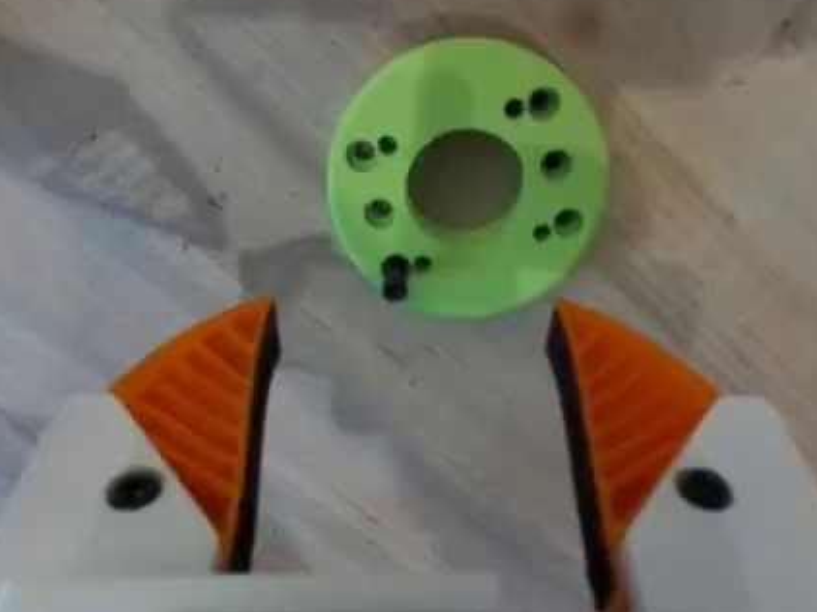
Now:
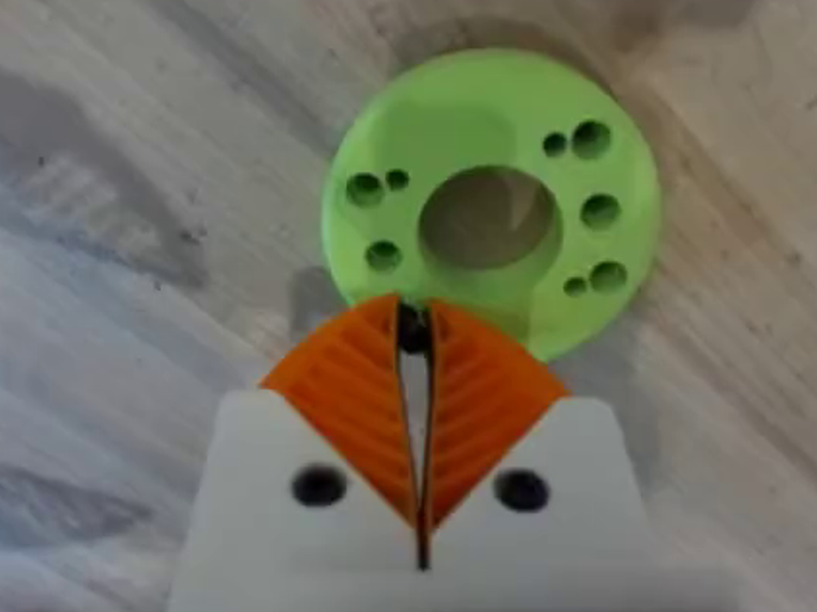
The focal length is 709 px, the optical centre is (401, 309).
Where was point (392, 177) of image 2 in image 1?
[383, 142]
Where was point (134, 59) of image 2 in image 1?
[174, 49]
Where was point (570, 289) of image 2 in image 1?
[538, 235]
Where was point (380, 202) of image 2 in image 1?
[374, 166]
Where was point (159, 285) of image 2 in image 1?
[186, 246]
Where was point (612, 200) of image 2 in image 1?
[565, 155]
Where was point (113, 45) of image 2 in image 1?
[157, 38]
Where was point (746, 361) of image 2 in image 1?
[695, 313]
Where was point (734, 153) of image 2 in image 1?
[670, 126]
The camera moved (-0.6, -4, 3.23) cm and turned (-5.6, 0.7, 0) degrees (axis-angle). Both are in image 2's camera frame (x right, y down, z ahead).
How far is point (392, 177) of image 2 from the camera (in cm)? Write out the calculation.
Same point in image 1: (383, 142)
Lens distortion: small
Without the rotation = (383, 142) rotated by (5.6, -0.7, 0) degrees = (374, 67)
Disparity in y = 67 - 177 = -110 px
Pixels from centre = 67 - 309 = -242 px
Depth = (focal length · move down - pixels from centre · move ahead) / disparity = (709 · (-4) - (-242) · 3.23) / (-110) = (-2836 - (-781.66)) / (-110) = -2054.34 / (-110) = 18.7 cm
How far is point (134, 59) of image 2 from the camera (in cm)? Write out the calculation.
Same point in image 1: (174, 49)
Lens distortion: small
Without the rotation = (174, 49) rotated by (5.6, -0.7, 0) degrees = (155, -34)
Disparity in y = -34 - 59 = -93 px
Pixels from centre = -34 - 309 = -343 px
Depth = (focal length · move down - pixels from centre · move ahead) / disparity = (709 · (-4) - (-343) · 3.23) / (-93) = (-2836 - (-1107.89)) / (-93) = -1728.11 / (-93) = 18.6 cm
